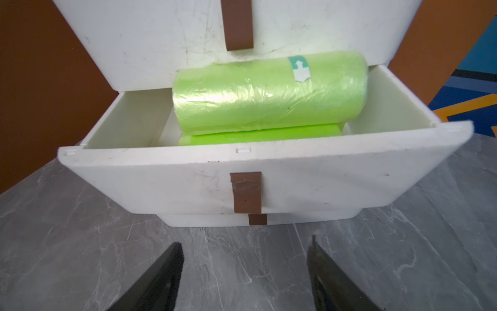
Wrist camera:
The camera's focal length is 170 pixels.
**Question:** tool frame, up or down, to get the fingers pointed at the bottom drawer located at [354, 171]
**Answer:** up

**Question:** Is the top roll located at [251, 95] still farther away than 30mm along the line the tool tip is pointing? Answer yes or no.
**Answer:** yes

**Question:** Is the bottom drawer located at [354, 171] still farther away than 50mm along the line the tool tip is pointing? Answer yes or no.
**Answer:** no

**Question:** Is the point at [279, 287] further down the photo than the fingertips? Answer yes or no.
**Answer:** yes

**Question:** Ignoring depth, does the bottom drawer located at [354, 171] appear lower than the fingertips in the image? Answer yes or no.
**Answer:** no

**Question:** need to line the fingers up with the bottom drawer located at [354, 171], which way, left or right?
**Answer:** right

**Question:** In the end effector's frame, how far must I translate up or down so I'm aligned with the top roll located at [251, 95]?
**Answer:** up 67mm

